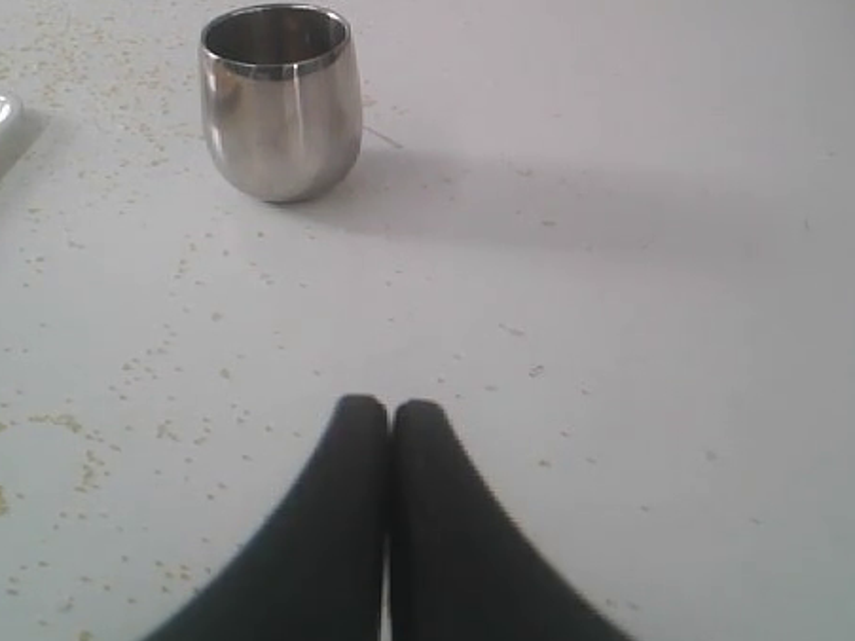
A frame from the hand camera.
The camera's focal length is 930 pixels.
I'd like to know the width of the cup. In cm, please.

7.7

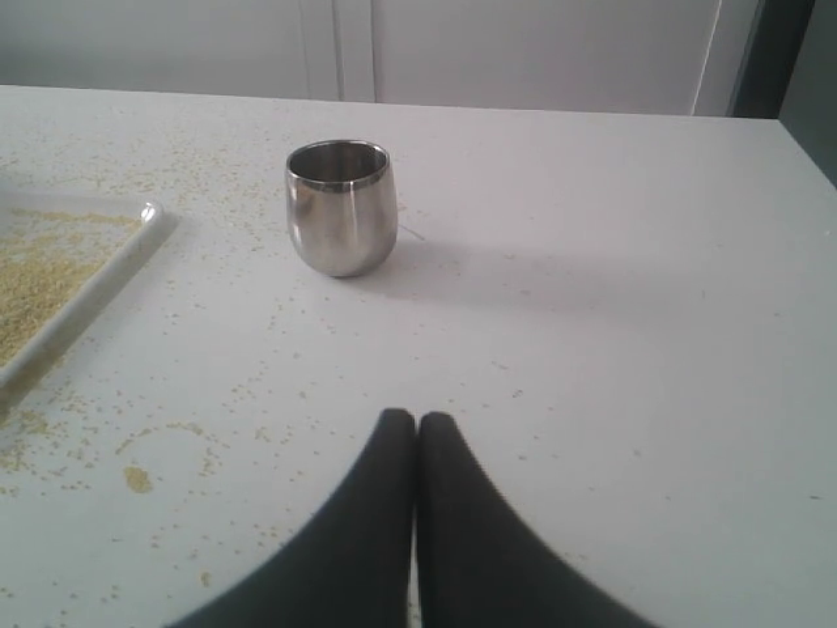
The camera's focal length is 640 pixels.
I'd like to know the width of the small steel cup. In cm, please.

7.6

